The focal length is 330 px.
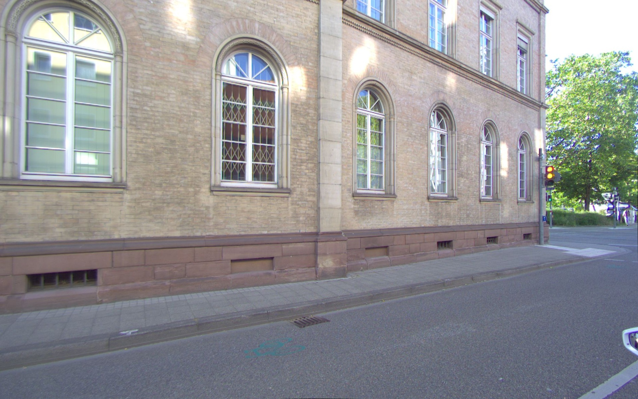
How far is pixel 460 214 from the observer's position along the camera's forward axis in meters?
10.8

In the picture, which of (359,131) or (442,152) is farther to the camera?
(442,152)

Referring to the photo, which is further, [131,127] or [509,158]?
[509,158]

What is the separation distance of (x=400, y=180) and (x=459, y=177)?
9.90 feet

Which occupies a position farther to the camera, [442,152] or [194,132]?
[442,152]

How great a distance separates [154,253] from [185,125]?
2.16 metres

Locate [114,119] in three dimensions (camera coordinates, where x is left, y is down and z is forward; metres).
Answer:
(3.33, -1.27, 5.26)

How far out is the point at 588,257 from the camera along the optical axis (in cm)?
1054

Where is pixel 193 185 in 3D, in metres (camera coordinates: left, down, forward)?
(2.27, -0.28, 5.80)

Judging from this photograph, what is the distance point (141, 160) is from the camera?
5.41 m

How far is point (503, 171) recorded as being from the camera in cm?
1271

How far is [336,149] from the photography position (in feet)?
23.3

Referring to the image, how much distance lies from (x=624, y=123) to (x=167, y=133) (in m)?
34.6

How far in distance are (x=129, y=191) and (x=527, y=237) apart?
47.8 ft

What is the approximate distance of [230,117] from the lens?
260 inches

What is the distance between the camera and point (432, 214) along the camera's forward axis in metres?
9.89

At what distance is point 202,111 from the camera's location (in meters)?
5.88

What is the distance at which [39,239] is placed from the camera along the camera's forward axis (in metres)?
4.76

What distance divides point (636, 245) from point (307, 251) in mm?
14716

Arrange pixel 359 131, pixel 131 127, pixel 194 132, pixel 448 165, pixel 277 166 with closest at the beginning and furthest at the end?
1. pixel 131 127
2. pixel 194 132
3. pixel 277 166
4. pixel 359 131
5. pixel 448 165

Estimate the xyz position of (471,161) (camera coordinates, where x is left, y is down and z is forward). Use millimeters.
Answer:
(-5140, -1335, 11232)

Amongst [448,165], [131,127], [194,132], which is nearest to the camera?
[131,127]

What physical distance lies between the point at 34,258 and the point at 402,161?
7.93 m
